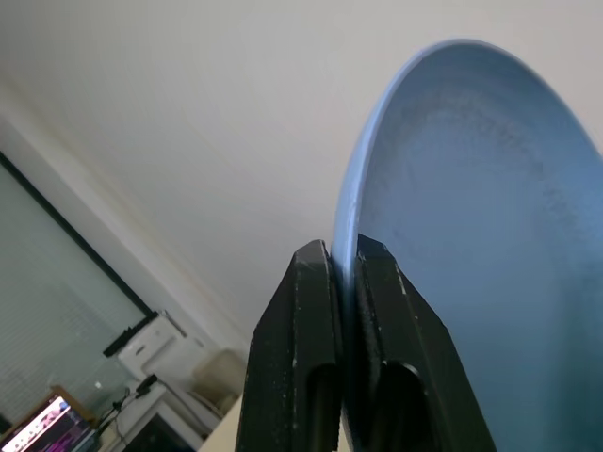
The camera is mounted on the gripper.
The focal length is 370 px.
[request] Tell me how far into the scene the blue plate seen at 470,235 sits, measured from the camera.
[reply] 151 millimeters
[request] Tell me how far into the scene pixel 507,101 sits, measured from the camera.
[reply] 158 millimeters
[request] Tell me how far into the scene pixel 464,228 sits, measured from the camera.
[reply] 150 millimeters
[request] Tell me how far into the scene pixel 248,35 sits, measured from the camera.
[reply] 790 millimeters
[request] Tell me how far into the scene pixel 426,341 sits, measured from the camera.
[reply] 63 millimeters
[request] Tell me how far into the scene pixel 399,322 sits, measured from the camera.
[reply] 64 millimeters
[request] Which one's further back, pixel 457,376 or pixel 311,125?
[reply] Pixel 311,125
